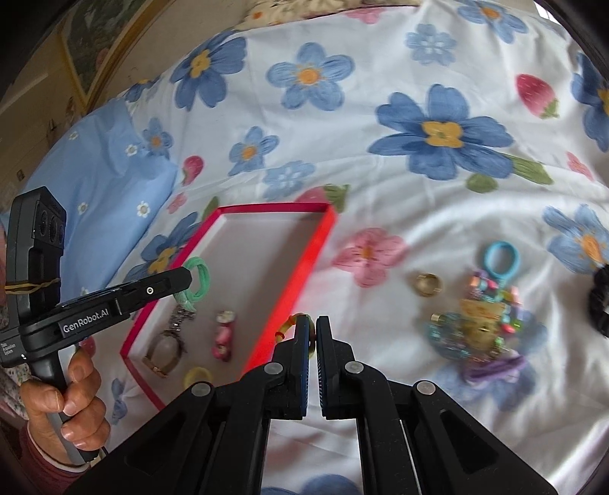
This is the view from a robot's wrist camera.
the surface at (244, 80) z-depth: 40.3cm
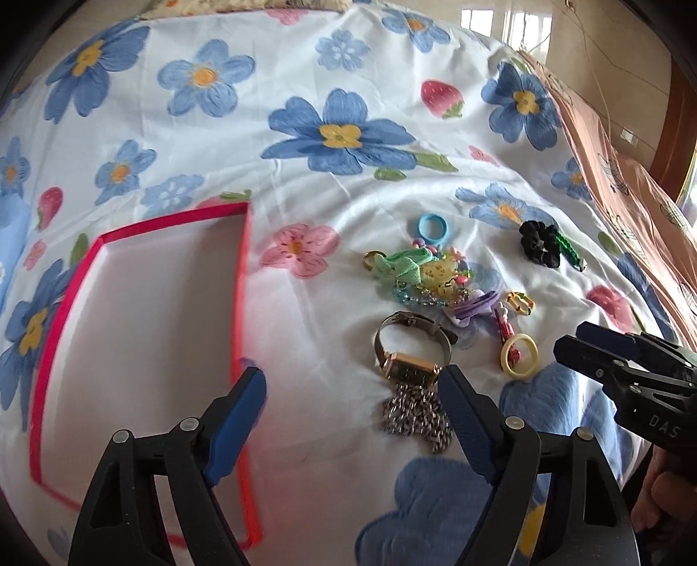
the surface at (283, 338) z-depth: 19.2cm
